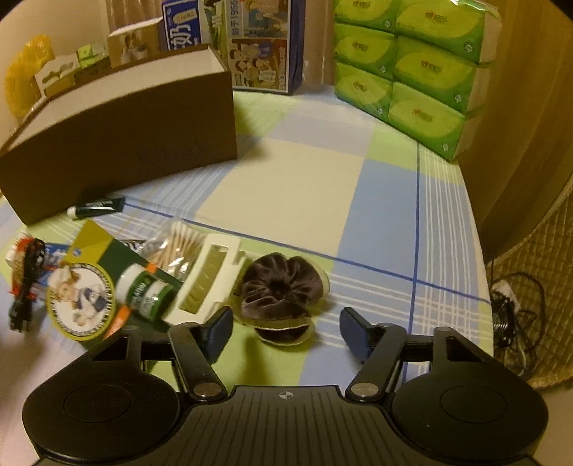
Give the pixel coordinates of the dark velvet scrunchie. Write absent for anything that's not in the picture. [283, 287]
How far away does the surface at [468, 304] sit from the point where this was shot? approximately 7.9 inches
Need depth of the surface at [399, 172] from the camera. approximately 12.3 inches
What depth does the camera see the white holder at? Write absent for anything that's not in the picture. approximately 7.5 inches
